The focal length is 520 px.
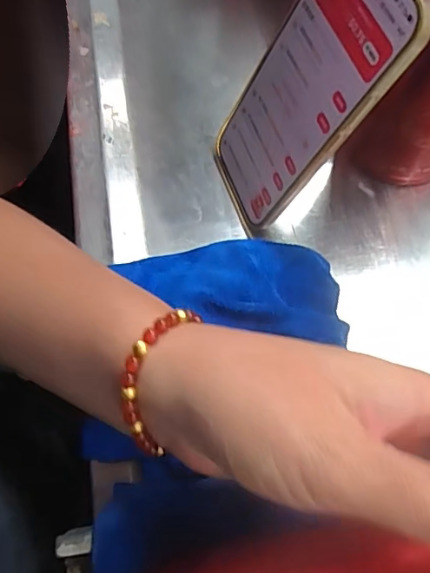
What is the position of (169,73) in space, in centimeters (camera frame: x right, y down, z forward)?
(-3.4, -16.2, 39.0)

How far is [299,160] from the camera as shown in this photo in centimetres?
29.1

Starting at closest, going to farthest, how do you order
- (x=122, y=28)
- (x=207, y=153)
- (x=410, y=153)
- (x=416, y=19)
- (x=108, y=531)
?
(x=416, y=19)
(x=108, y=531)
(x=410, y=153)
(x=207, y=153)
(x=122, y=28)

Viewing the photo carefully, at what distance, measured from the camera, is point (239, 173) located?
0.336 meters

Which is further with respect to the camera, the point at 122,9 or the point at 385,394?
the point at 122,9

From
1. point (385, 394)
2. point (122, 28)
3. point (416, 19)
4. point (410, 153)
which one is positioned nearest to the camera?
point (385, 394)

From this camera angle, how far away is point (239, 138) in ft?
1.096

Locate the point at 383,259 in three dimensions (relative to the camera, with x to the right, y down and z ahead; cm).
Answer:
(10.6, -1.7, 32.5)

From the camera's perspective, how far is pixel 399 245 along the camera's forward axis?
1.077ft

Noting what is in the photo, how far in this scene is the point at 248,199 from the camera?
33.0 centimetres

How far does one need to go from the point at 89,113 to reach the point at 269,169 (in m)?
0.148

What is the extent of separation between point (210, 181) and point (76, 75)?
0.133 m

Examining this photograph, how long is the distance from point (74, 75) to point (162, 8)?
9.5 cm

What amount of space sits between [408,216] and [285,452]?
22.9 centimetres

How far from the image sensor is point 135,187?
1.155ft

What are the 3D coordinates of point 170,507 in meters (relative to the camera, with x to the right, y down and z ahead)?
(-0.020, 0.098, 0.231)

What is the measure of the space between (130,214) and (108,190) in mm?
23

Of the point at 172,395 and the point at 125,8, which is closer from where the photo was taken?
the point at 172,395

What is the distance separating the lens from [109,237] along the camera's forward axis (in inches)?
13.15

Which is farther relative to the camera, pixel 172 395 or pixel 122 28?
pixel 122 28

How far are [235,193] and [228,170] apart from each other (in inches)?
0.71

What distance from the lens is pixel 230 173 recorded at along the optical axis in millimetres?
345

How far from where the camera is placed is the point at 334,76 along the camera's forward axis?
255 millimetres
